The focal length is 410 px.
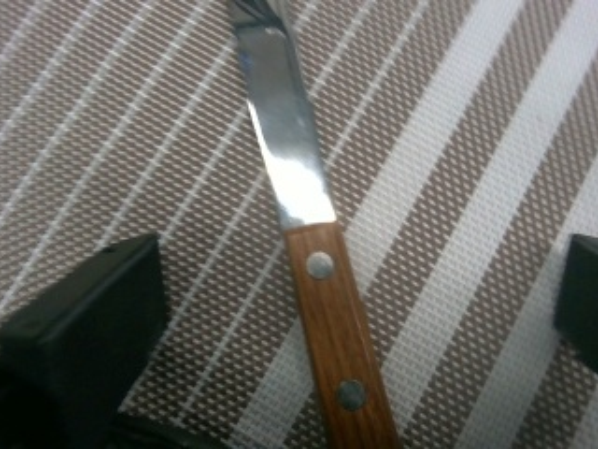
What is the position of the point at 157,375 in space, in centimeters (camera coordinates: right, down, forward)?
(-3.3, 3.5, 9.5)

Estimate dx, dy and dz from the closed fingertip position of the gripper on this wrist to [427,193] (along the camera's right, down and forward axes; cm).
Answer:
(1.7, -1.6, -1.3)

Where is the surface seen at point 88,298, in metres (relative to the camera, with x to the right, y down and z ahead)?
(-0.032, 0.011, 0.063)

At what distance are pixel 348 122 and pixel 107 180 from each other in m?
0.062

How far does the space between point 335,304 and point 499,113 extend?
6.4cm

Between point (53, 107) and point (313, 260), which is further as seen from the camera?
point (53, 107)

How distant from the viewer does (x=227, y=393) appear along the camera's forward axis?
94 millimetres

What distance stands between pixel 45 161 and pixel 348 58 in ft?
0.268

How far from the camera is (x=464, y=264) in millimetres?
95

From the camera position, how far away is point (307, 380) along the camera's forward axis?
0.306ft

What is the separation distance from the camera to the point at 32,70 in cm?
10.9

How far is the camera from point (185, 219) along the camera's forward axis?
0.101 m

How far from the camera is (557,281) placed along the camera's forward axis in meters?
0.093

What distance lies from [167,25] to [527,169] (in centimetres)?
10.1

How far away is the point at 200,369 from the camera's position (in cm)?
9.5

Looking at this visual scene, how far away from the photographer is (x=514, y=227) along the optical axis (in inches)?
3.77

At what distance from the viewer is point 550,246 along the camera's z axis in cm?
9.5

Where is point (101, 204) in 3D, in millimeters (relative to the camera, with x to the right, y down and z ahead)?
(-49, -5, 103)

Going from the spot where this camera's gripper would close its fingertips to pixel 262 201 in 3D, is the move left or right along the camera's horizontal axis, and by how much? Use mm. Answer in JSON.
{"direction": "left", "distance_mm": 24}

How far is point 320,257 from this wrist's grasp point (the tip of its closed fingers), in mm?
26

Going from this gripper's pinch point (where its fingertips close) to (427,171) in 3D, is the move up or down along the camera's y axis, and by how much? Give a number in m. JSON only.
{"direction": "up", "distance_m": 0.022}

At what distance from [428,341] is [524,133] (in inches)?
2.25

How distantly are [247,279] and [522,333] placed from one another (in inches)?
2.59
